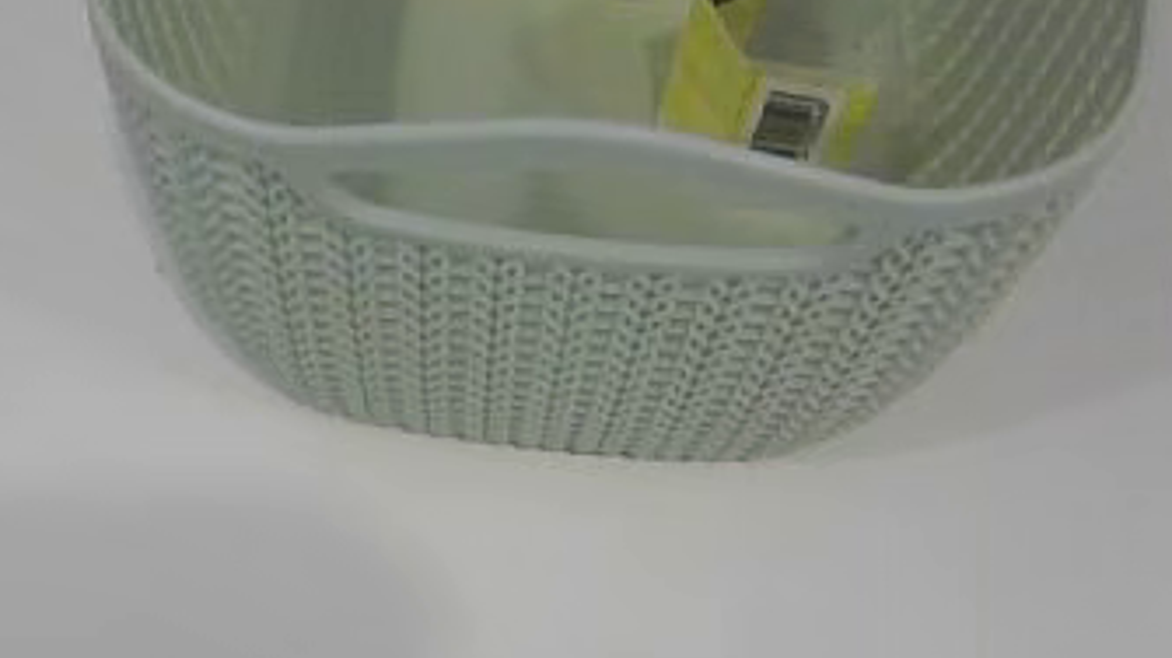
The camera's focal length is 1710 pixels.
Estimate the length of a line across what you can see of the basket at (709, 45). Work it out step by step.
Real span ≈ 14.3 cm
Edges: (99, 45), (1138, 45)
Span in pixels = 1138 - 99 = 1039 px
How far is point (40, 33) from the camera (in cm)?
36.1
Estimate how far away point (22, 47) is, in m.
0.359
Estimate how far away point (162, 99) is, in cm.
23.0
